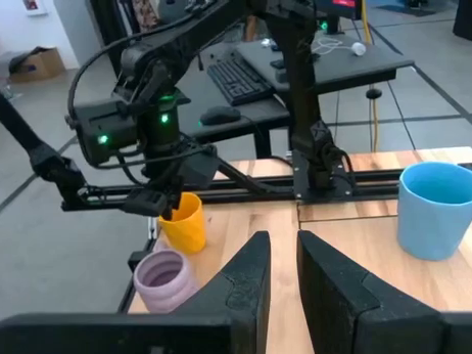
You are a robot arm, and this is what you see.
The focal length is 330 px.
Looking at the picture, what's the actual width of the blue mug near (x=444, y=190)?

~0.086 m

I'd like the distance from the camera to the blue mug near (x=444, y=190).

~0.406 m

